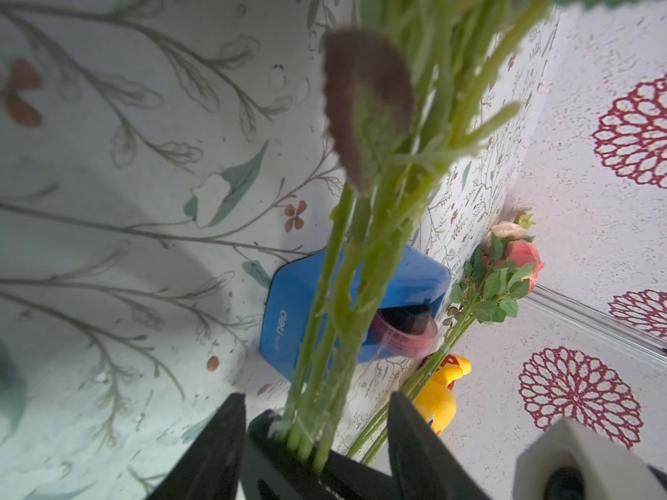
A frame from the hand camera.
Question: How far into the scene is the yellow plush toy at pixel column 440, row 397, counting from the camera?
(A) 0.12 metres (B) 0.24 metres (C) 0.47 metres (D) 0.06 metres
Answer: (C)

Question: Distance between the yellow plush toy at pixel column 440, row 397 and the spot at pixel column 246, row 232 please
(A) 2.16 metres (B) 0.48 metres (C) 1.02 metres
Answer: (B)

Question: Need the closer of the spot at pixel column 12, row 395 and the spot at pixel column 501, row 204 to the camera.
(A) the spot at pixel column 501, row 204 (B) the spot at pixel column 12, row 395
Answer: (B)

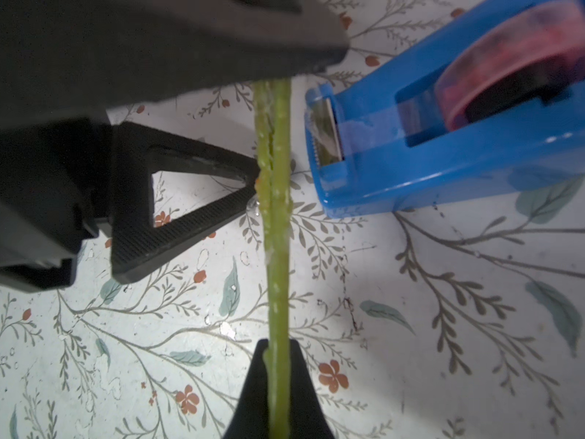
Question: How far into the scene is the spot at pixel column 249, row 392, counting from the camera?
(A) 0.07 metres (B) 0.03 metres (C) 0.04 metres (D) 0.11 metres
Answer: (A)

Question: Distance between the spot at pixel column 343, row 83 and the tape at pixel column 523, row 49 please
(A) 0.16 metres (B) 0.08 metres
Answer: (B)

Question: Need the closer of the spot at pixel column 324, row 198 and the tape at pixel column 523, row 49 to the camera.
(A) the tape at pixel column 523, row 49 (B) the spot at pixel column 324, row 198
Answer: (A)

